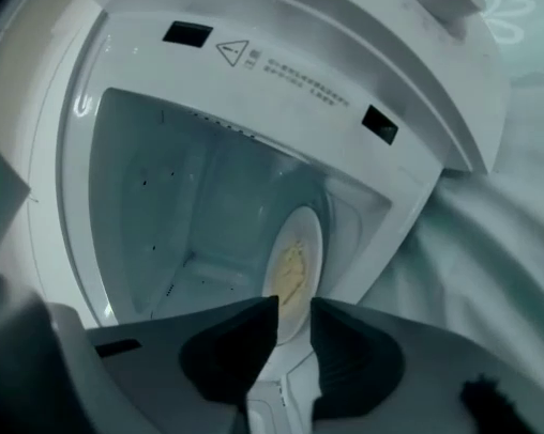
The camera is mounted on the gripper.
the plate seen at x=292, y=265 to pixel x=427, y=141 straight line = 0.159 m
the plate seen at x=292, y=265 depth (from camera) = 0.170 m
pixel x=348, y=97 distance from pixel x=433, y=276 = 0.123 m
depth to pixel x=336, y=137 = 0.070 m
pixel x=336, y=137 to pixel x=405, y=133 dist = 0.044 m
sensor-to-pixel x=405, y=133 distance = 0.067 m
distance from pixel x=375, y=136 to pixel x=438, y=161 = 0.055 m
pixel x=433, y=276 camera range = 0.074 m
